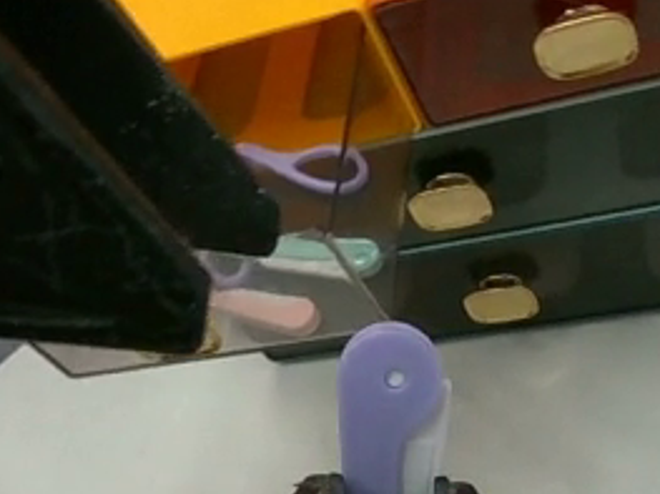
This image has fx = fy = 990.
Work out how much farther the spot at (470, 284) lies from the camera than the spot at (219, 46) does.
About 9.9 cm.

Could you check if the spot at (350, 139) is closer to the camera than 80 cm? (Y/N)
Y.

Please determine whether the spot at (28, 179) is closer to the camera than the spot at (452, 347). (Y/N)
Y.

Of the spot at (598, 61) and the spot at (146, 86), which one is farther from the camera?
The spot at (598, 61).

